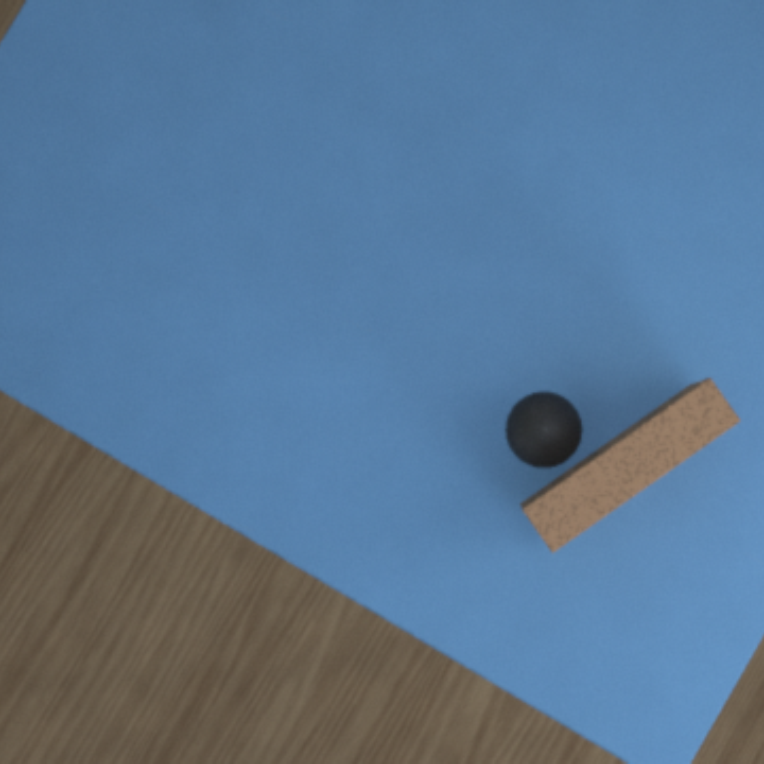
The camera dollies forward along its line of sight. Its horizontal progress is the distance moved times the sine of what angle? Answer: 6°
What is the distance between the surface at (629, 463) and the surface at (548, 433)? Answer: 0.074 m
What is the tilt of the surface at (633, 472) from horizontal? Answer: 0°
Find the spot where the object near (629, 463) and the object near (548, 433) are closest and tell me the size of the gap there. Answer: 0.007 m
